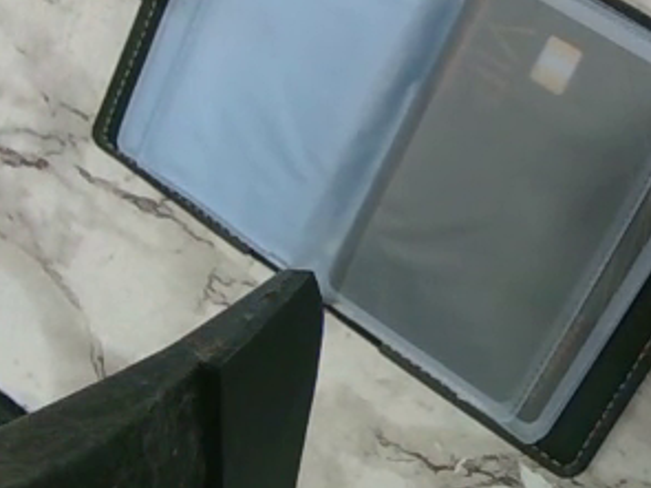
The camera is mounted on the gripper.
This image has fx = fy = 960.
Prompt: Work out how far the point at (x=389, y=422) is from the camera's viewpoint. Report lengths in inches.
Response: The point at (x=389, y=422) sits about 9.9 in away.

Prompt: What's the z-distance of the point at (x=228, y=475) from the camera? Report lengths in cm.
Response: Roughly 11.2 cm from the viewpoint.

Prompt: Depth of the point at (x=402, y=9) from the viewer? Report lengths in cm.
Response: Estimated at 21.9 cm.

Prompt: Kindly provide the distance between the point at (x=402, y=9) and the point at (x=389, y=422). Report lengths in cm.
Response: Straight line: 10.5 cm.

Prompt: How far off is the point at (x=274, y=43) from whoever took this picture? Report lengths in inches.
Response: Around 9.4 in.

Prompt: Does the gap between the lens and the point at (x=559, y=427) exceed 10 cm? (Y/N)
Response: Y

